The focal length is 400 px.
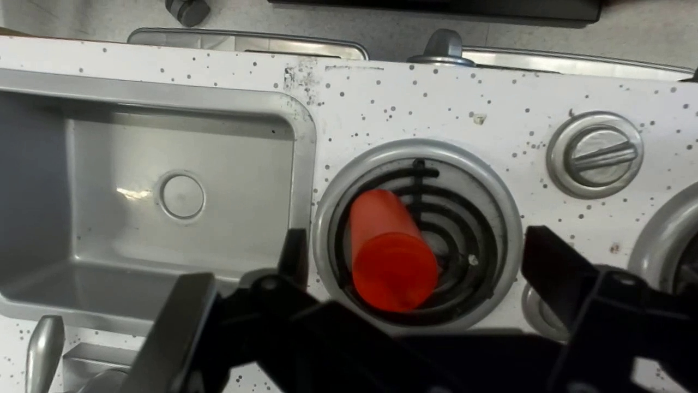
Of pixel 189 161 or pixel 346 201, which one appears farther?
pixel 189 161

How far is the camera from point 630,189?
0.801ft

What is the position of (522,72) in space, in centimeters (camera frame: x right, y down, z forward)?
(10.6, -7.6, 24.3)

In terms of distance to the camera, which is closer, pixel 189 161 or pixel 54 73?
pixel 54 73

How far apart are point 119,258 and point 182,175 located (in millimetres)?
99

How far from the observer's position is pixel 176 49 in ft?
0.865

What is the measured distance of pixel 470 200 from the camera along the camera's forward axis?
0.251 metres

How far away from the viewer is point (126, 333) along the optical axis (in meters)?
0.295

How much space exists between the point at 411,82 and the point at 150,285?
0.258m

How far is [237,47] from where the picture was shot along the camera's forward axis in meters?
0.392

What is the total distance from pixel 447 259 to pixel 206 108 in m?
0.188

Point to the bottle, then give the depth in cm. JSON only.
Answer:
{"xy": [389, 240], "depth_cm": 18.6}

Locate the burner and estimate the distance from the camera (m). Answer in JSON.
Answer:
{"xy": [474, 218], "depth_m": 0.249}

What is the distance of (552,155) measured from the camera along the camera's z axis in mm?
243

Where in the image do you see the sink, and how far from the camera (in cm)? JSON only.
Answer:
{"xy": [304, 174], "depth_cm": 26.6}

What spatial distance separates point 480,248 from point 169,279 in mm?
252

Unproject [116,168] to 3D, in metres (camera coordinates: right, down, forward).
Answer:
(-0.201, -0.024, 0.346)

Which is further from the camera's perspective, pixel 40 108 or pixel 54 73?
pixel 40 108

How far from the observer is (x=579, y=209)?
251mm

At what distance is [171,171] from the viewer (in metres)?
0.341
